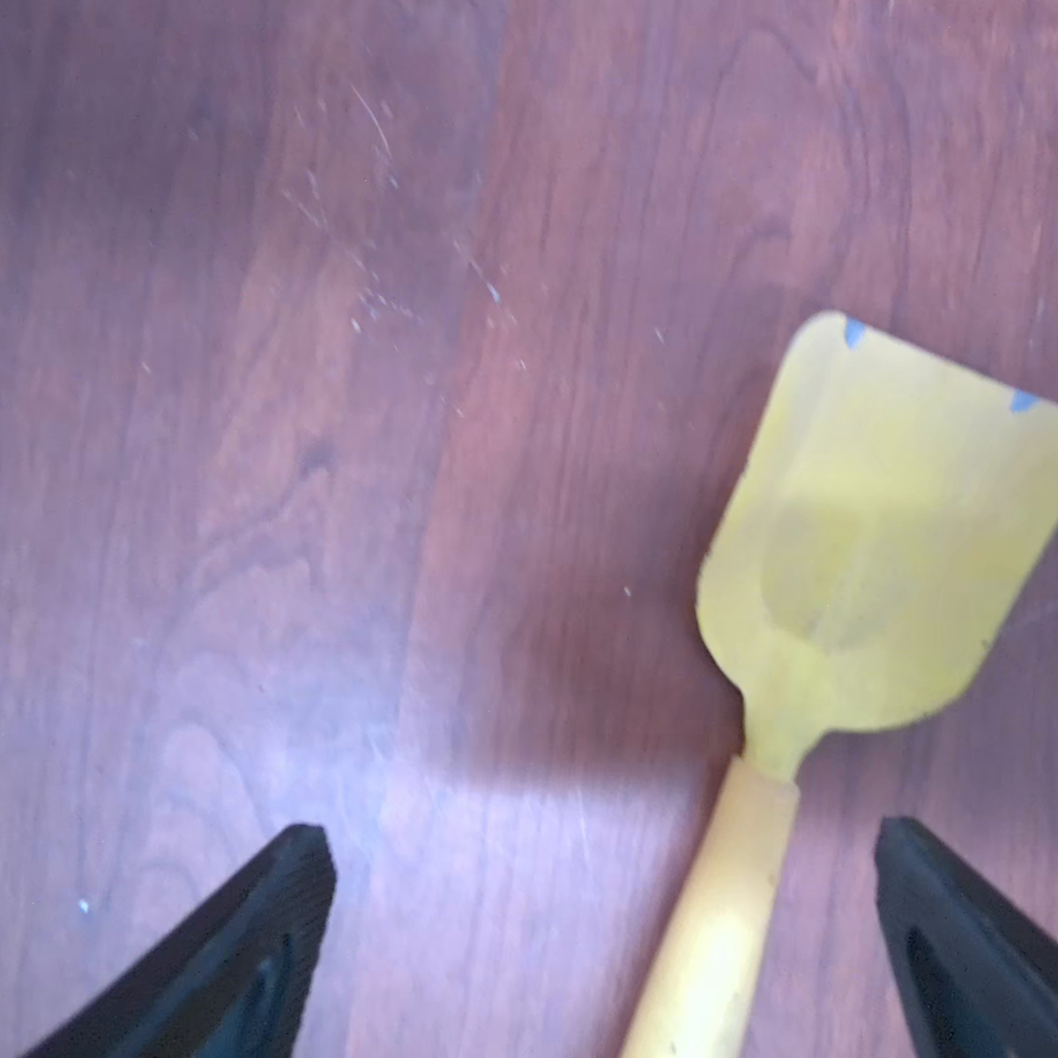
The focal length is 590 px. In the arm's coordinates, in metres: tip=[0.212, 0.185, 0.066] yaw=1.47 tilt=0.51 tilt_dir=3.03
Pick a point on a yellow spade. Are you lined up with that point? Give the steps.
Yellow spade: pixel (886, 532)
Spot straight below the gripper: (611, 745)
Gap right in the image ≈ 0.066 m
Gap up in the image ≈ 0.052 m
Image right, in the arm's axes = (cos(yaw), sin(yaw)) = (cos(1.47), sin(1.47)) = (0.101, 0.995)
Image up, in the arm's axes = (-sin(yaw), cos(yaw)) = (-0.995, 0.101)
Move = gap right × image right + gap up × image up = 0.066 × (0.101, 0.995) + 0.052 × (-0.995, 0.101) = (-0.045, 0.071) m
Target = tip + move = (0.212, 0.185) + (-0.045, 0.071) = (0.167, 0.256) m
Distance to move = √((-0.045)² + 0.071²) = 0.084 m
Lined up (within 0.02 m)? 0.084 ≥ 0.02, so no
